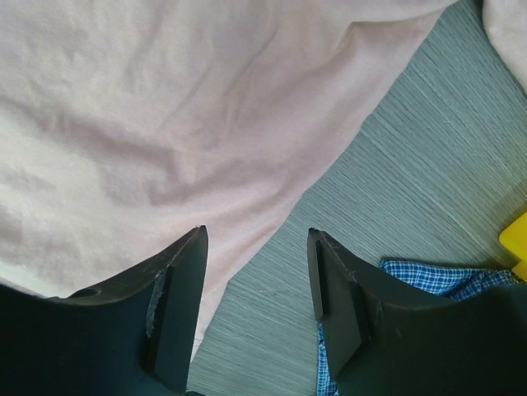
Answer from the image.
How much further along its pointing direction must the tool tip go to reach the level of the blue checked cloth near <456, 284>? Close to 0.044 m.
Tell me whether the jaws would still fall short of the yellow bin near <513, 238> once pushed 0.04 m along their axis. Reply YES or NO. YES.
Tell me the sideways distance I'd have to cover to line up with the yellow bin near <513, 238>. Roughly 0.212 m right for the yellow bin near <513, 238>.
